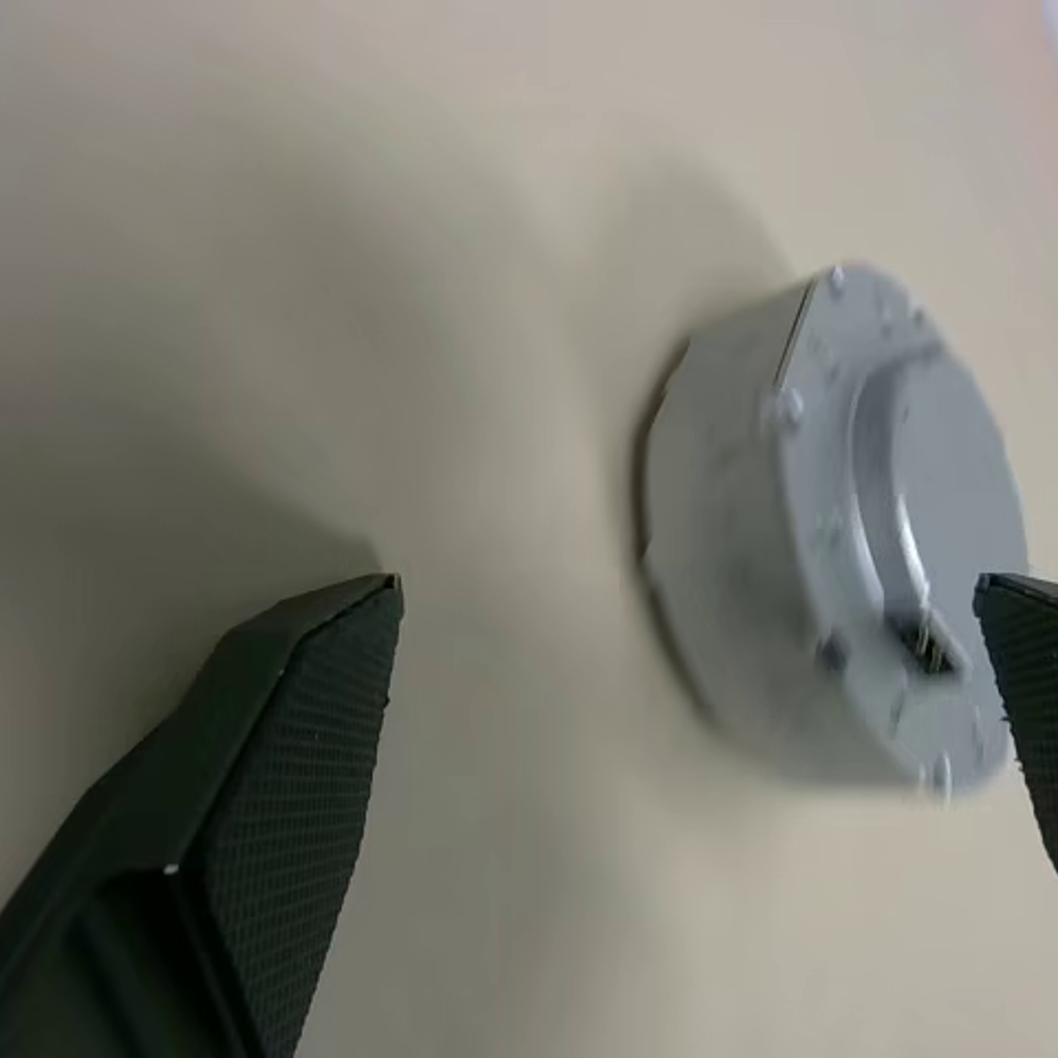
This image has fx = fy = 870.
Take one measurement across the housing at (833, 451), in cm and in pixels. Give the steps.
Physical size ≈ 7.7 cm
Edges: (833, 267), (833, 783)
Apparent size = 783 - 267 = 516 px
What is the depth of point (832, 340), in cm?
12.6
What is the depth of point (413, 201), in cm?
10.9
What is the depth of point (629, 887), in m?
0.116
